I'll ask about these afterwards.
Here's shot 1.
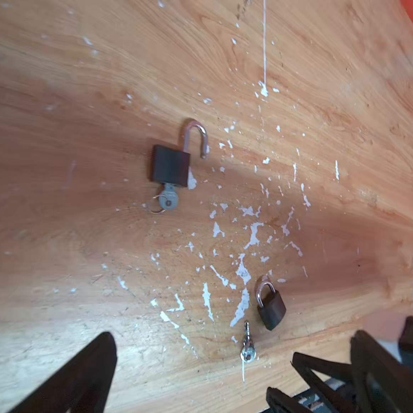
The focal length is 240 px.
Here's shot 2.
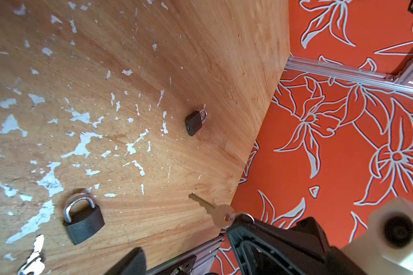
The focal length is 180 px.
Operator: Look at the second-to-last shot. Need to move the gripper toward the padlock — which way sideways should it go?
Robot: Right.
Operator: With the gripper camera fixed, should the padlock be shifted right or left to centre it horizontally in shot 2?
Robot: Right.
